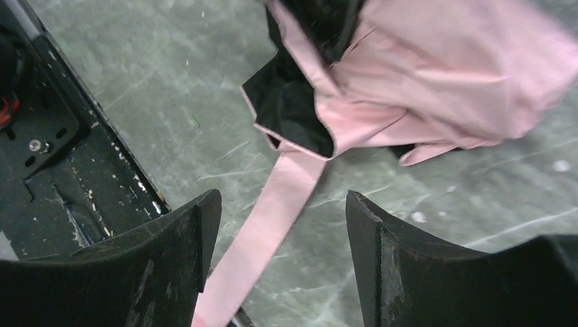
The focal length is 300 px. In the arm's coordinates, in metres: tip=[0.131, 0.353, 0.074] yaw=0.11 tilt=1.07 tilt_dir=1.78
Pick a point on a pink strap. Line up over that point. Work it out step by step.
Pink strap: at (298, 169)
Going straight down, the gripper lands at: (301, 205)
Error right in the image ≈ -0.001 m
Error up in the image ≈ 0.024 m
Image right, in the arm's axes = (cos(yaw), sin(yaw)) = (cos(0.11), sin(0.11)) = (0.994, 0.110)
Image up, in the arm's axes = (-sin(yaw), cos(yaw)) = (-0.110, 0.994)
Move = error right × image right + error up × image up = -0.001 × (0.994, 0.110) + 0.024 × (-0.110, 0.994) = (-0.004, 0.024) m
New position = tip + move = (0.131, 0.353) + (-0.004, 0.024) = (0.127, 0.377) m
Distance to move = √((-0.004)² + 0.024²) = 0.024 m
Already lined up (within 0.02 m)? 0.024 ≥ 0.02, so no
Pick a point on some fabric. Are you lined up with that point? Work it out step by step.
Fabric: at (454, 68)
Going straight down, the gripper lands at: (301, 205)
Error right in the image ≈ 0.085 m
Error up in the image ≈ 0.062 m
Image right, in the arm's axes = (cos(yaw), sin(yaw)) = (cos(0.11), sin(0.11)) = (0.994, 0.110)
Image up, in the arm's axes = (-sin(yaw), cos(yaw)) = (-0.110, 0.994)
Move = error right × image right + error up × image up = 0.085 × (0.994, 0.110) + 0.062 × (-0.110, 0.994) = (0.078, 0.071) m
New position = tip + move = (0.131, 0.353) + (0.078, 0.071) = (0.209, 0.424) m
Distance to move = √(0.078² + 0.071²) = 0.105 m
Lined up (within 0.02 m)? 0.105 ≥ 0.02, so no
